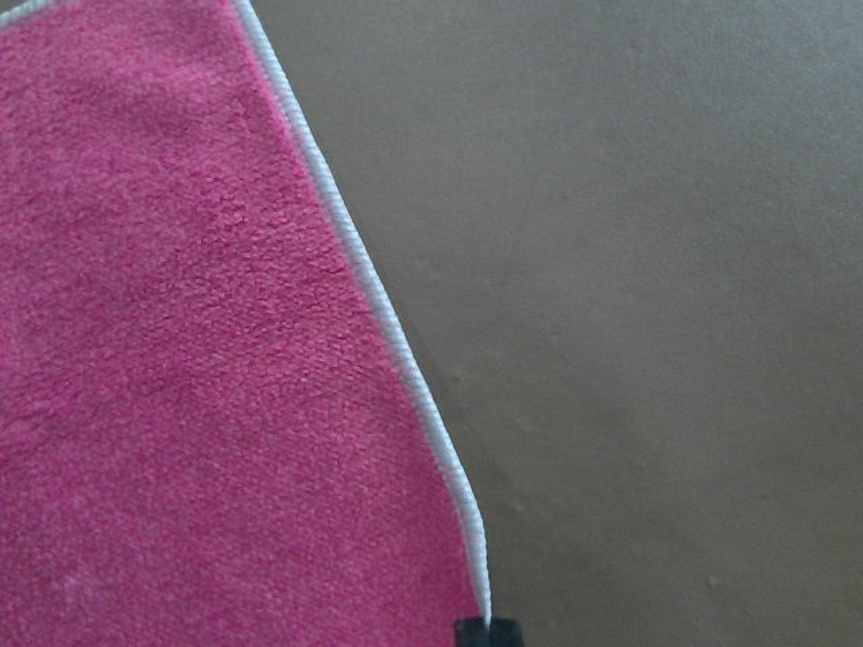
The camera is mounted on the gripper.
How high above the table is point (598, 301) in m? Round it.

Its height is 0.00m.

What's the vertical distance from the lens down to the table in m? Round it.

It's 0.18m up.

